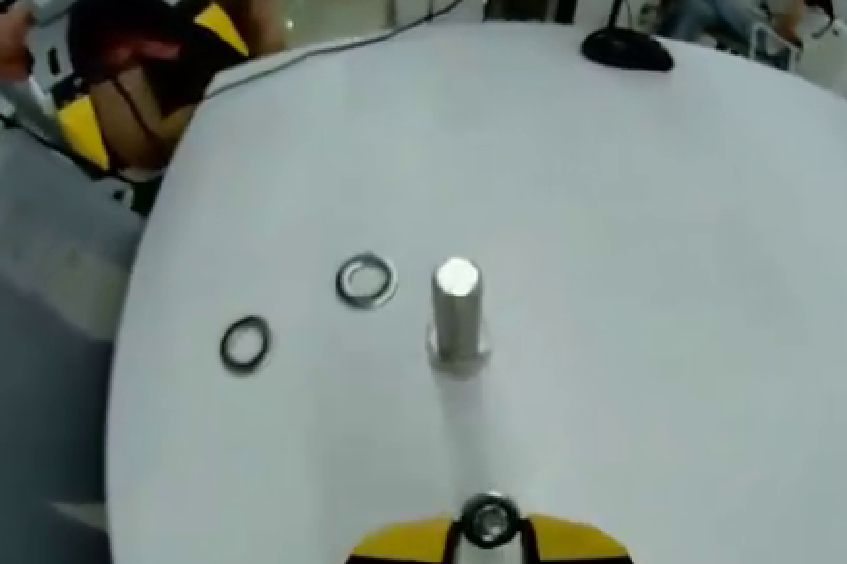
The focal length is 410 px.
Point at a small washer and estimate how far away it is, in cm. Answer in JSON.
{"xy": [492, 522], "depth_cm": 12.5}
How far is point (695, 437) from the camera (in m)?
0.194
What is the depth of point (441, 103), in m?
0.301
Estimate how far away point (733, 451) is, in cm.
19.1
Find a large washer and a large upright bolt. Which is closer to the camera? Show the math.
Large washer: at (364, 281), depth ≈ 22.6 cm
Large upright bolt: at (455, 308), depth ≈ 15.6 cm
Depths: 15.6 < 22.6
Answer: large upright bolt
